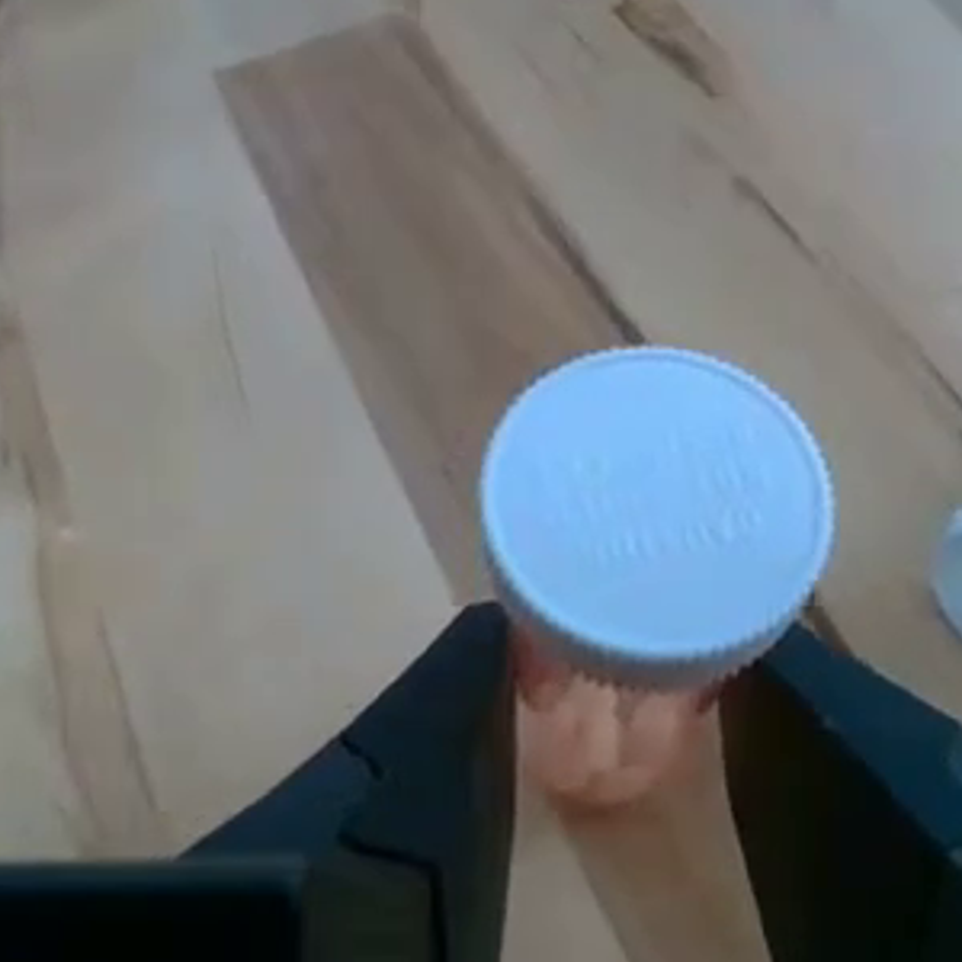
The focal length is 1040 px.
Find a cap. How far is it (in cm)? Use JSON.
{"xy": [652, 479], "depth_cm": 7.5}
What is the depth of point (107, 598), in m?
0.142
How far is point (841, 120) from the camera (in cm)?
18.5
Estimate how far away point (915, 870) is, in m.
0.062
